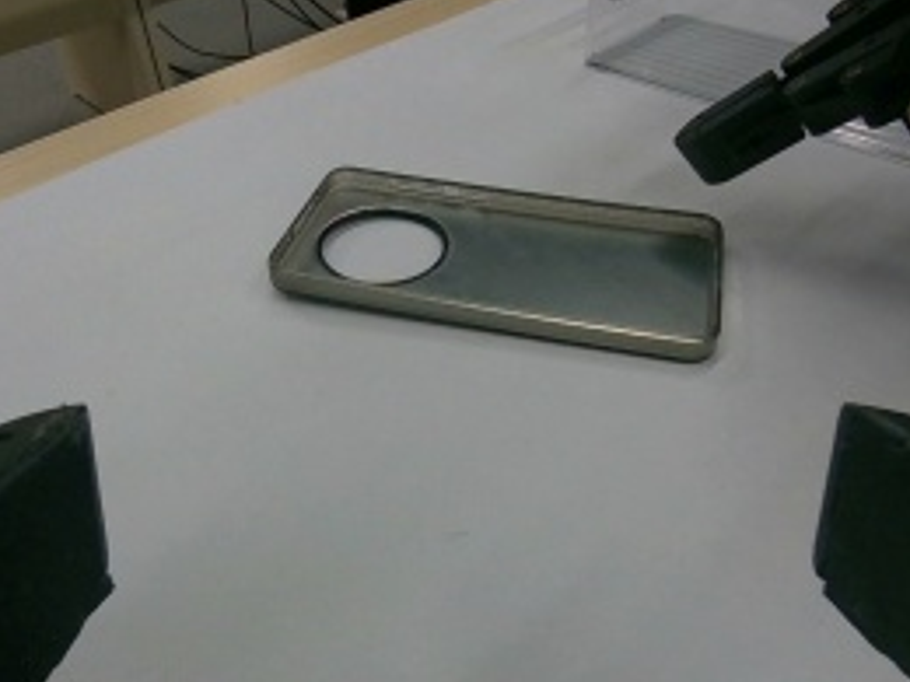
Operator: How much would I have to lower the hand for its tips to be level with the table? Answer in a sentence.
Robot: To bring its tips level with the table, the hand must descend 3.9 in.
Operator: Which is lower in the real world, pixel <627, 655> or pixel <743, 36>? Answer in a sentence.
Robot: The one that's lower is pixel <627, 655>.
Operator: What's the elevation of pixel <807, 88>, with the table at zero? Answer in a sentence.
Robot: Pixel <807, 88> is 2.7 in above the table.
